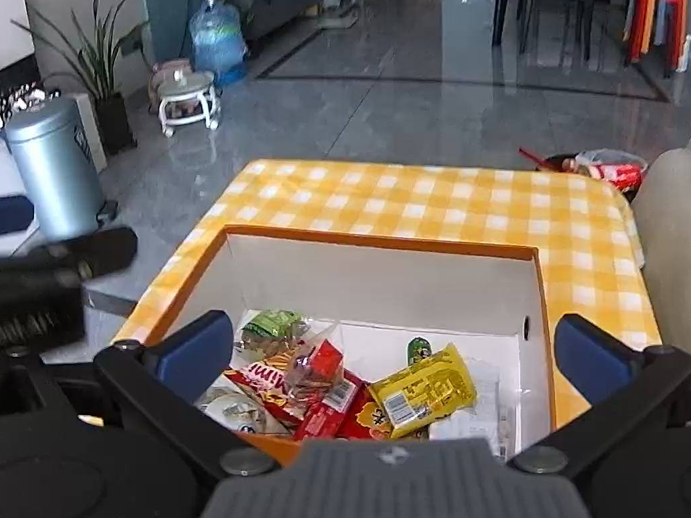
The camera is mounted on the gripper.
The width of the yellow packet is 0.073 metres.
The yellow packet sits 0.375 metres from the camera.
